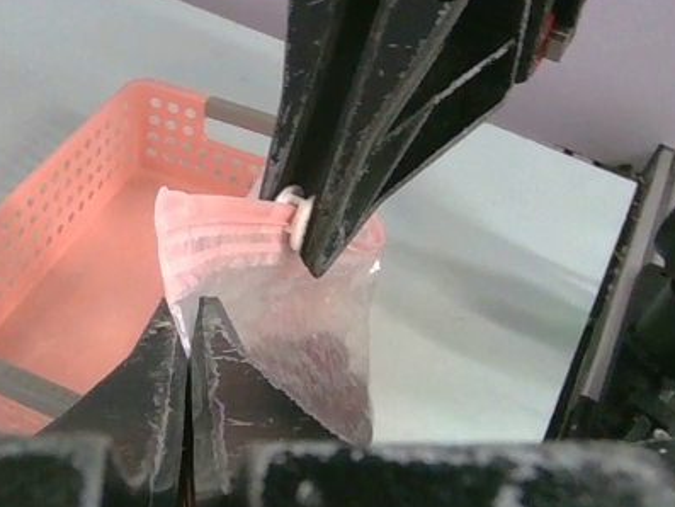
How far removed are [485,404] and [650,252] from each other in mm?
250

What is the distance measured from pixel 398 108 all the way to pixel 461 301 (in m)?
0.412

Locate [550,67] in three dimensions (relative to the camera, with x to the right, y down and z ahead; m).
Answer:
(0.215, -0.194, 0.803)

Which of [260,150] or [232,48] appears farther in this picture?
[232,48]

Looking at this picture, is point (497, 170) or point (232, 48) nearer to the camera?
point (497, 170)

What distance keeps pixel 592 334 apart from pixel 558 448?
57.3 cm

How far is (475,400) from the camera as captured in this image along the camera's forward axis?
1.670 feet

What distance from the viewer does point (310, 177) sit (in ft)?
0.620

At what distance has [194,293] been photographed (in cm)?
14.1

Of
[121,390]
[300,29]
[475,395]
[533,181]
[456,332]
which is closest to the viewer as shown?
[121,390]

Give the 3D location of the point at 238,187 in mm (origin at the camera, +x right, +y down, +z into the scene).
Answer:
(-81, -53, 586)

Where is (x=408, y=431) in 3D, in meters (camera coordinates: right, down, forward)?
(0.042, 0.110, 0.477)

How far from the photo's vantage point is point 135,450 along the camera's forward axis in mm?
75

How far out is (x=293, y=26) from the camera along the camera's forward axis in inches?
6.99

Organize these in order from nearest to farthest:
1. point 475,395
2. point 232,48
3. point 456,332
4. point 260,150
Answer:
point 475,395, point 456,332, point 260,150, point 232,48

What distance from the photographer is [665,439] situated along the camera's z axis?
499mm

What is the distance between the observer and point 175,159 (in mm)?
585

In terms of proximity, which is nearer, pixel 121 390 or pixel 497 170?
pixel 121 390

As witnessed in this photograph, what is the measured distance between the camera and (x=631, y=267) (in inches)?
25.24

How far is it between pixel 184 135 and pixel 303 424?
510 mm

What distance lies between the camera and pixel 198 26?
816 mm

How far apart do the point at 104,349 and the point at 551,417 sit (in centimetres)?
29.6
